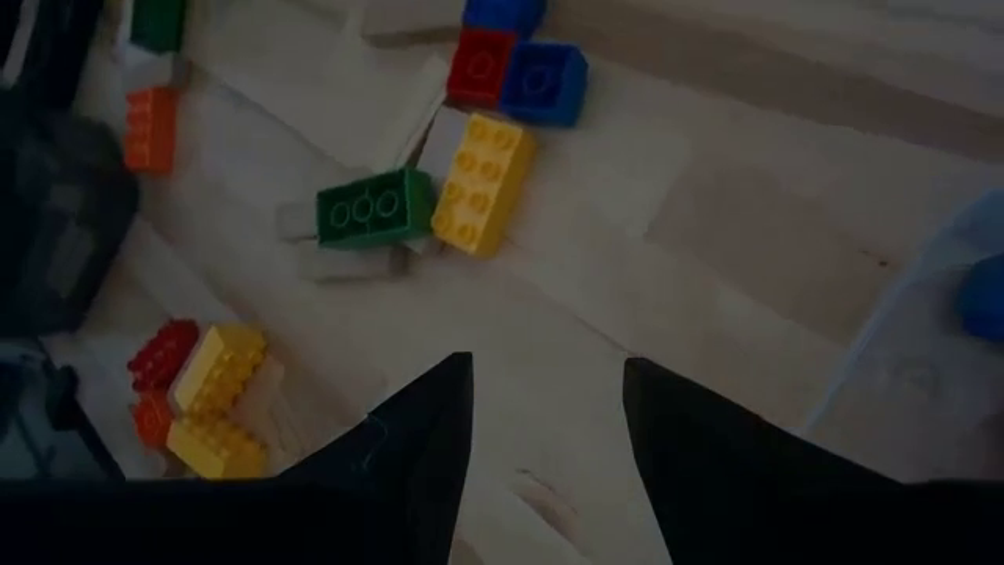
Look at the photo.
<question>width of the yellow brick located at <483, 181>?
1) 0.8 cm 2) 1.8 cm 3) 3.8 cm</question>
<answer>3</answer>
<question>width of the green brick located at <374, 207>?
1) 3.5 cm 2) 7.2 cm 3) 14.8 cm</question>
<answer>1</answer>
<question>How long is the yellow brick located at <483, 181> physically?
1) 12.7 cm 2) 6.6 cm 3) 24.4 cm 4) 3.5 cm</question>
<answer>2</answer>
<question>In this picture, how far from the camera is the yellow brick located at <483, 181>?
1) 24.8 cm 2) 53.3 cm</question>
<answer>1</answer>
